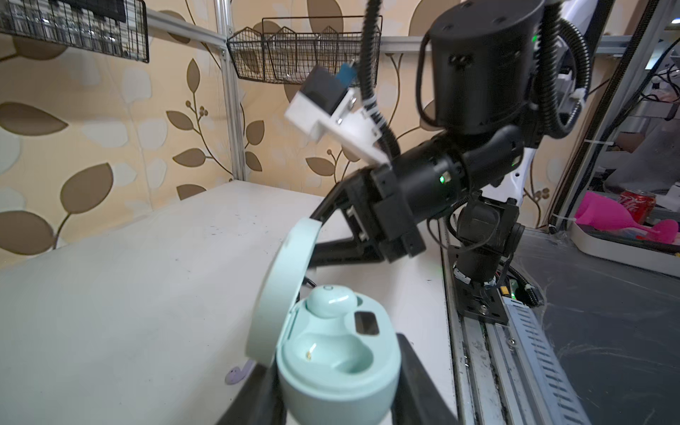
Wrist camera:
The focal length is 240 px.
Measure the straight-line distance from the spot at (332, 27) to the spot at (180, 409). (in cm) 79.7 centimeters
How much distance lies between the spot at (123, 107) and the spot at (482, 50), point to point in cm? 71.6 centimeters
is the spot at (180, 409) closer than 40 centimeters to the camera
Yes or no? yes
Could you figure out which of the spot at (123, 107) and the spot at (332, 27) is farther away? the spot at (332, 27)
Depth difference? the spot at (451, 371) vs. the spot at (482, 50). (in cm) 16.2 centimeters
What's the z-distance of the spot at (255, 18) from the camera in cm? 71.7 centimeters
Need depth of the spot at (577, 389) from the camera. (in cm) 27.7 centimeters
